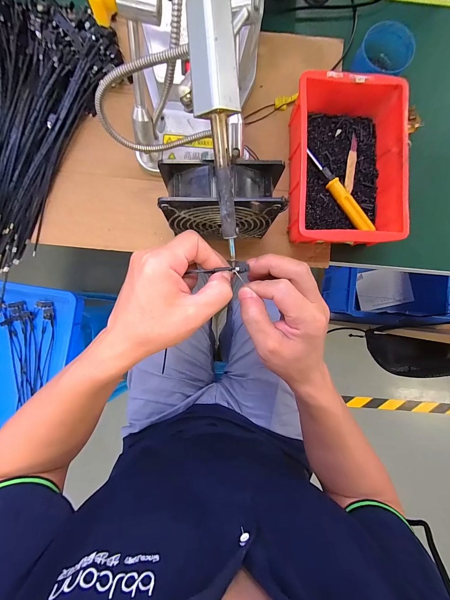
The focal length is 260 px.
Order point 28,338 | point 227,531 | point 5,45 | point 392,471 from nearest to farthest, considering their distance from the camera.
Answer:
1. point 227,531
2. point 5,45
3. point 28,338
4. point 392,471

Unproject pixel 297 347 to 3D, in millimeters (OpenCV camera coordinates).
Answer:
(68, 45, 241)

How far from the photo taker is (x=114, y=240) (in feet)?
1.133

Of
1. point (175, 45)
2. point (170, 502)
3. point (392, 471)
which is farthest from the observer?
point (392, 471)

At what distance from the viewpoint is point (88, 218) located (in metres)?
0.348

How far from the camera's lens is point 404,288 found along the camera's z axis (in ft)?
3.323

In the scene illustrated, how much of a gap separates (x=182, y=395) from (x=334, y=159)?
17.94 inches

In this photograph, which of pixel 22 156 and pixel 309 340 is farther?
pixel 22 156

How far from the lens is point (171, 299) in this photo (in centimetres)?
20.7

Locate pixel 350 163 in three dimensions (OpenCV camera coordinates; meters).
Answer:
(0.170, -0.184, 0.345)

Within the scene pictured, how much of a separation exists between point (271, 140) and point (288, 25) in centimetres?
17.5

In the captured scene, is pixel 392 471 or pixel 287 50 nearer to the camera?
pixel 287 50

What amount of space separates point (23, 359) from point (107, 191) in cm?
49.7

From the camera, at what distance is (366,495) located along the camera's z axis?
313mm

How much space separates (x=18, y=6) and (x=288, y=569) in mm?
653

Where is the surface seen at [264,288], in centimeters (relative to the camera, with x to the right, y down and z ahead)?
(3.8, -1.1, 24.2)

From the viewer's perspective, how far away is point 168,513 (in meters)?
0.256

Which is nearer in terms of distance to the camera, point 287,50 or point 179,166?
point 179,166

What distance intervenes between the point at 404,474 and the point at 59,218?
199.4cm

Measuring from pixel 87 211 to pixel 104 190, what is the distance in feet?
0.123

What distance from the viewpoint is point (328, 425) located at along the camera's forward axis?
11.33 inches

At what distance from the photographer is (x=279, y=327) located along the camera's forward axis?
0.812 ft

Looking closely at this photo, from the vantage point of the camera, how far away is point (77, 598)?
17.4cm
